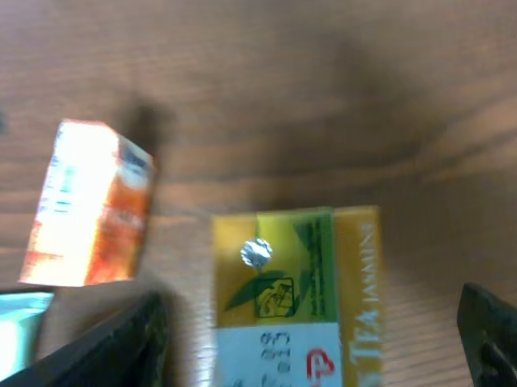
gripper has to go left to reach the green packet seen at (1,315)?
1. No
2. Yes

2. Yes

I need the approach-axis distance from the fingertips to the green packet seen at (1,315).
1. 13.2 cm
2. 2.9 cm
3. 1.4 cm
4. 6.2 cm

4. 6.2 cm

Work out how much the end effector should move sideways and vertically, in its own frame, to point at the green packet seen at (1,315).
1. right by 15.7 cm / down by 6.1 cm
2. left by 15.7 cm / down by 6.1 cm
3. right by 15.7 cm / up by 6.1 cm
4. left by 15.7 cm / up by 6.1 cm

2. left by 15.7 cm / down by 6.1 cm

